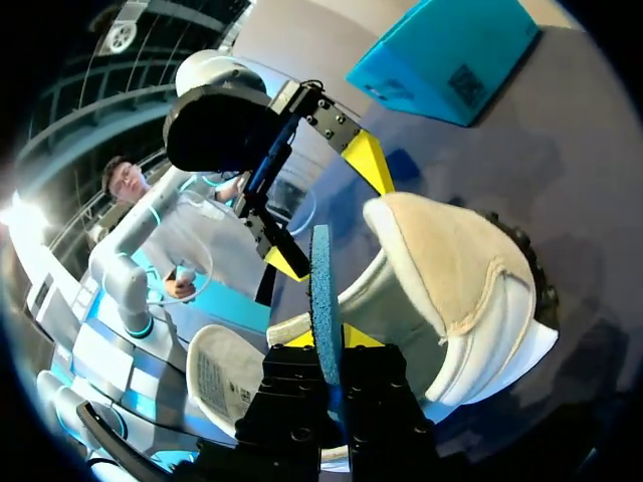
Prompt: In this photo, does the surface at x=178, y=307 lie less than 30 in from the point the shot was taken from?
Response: No

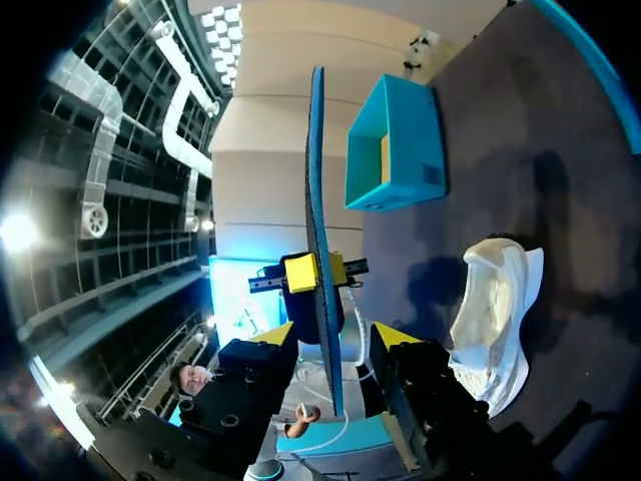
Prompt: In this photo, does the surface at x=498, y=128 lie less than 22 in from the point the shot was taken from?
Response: Yes

